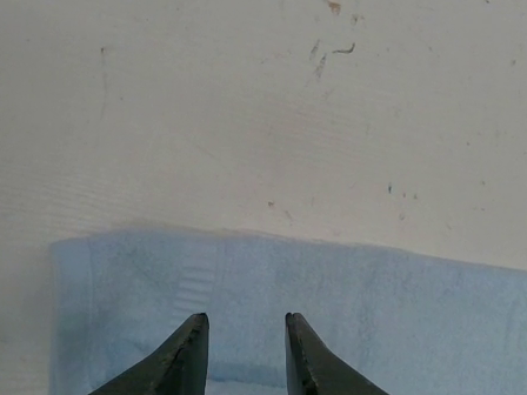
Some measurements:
Depth-wise, along the approach, the light blue towel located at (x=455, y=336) lies in front of the fingers by 0.07 metres.
The lateral offset of the light blue towel from the gripper fingertips is 0.12 metres right.
